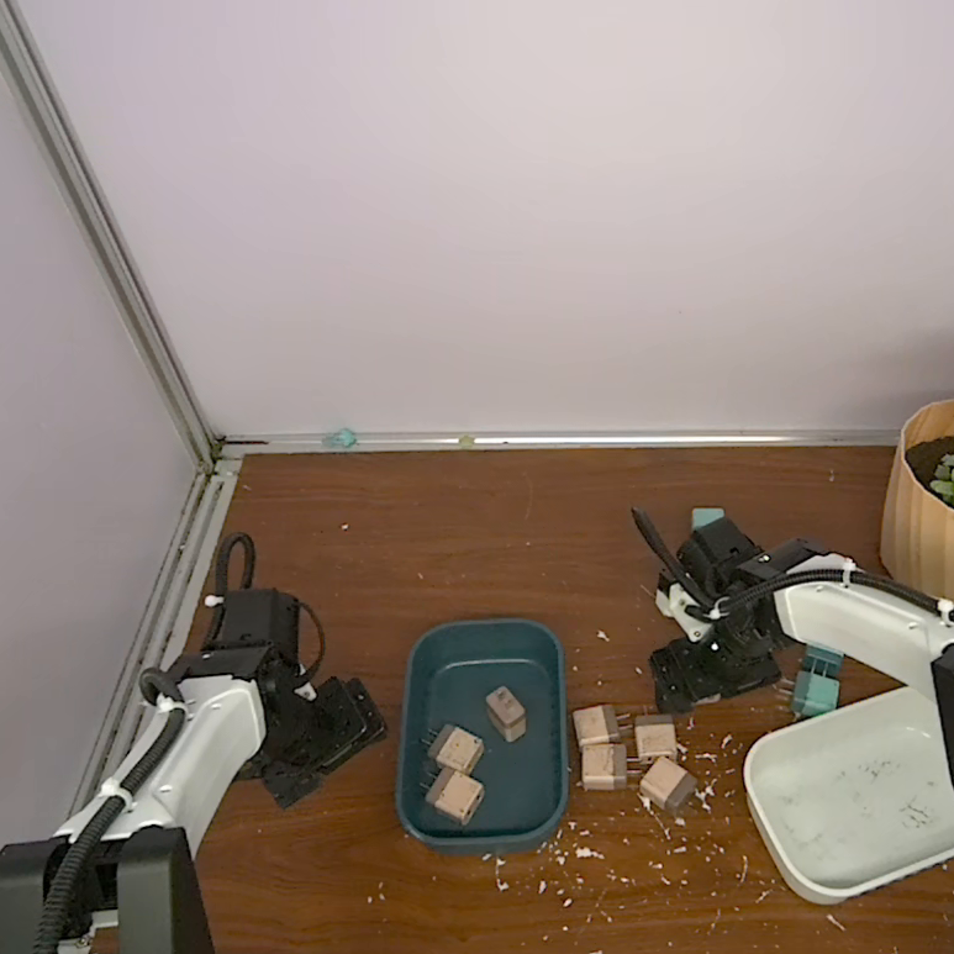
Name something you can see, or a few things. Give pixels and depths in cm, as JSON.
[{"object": "pink plug held", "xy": [456, 746], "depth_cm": 91.6}, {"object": "dark teal storage tray", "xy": [453, 668], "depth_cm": 99.5}]
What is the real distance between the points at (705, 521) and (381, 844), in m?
0.450
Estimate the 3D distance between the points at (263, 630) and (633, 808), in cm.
41.3
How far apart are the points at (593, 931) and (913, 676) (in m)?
0.414
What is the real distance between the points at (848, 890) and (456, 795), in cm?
37.5
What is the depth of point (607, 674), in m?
1.005
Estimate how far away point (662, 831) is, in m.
0.891
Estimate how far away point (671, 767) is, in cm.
90.8
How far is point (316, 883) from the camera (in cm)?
86.9
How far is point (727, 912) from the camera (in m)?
0.839
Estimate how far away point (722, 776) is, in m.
0.926
